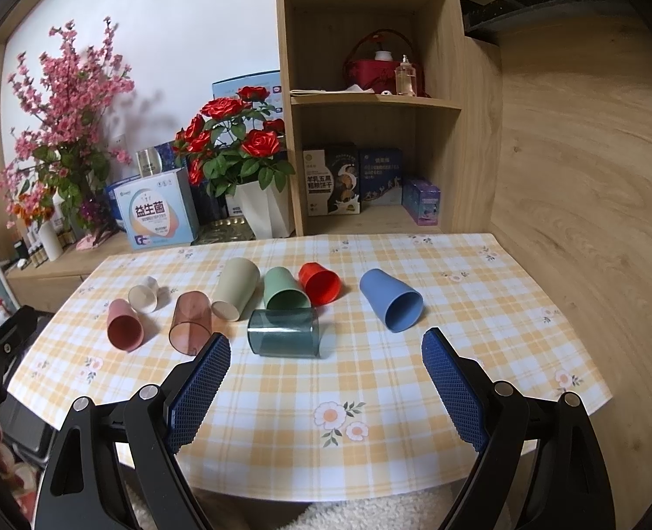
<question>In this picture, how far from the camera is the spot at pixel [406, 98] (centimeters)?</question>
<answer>51</answer>
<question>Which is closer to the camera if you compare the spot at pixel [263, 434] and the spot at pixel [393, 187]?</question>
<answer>spot at pixel [263, 434]</answer>
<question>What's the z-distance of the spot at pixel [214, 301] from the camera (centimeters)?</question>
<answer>42</answer>
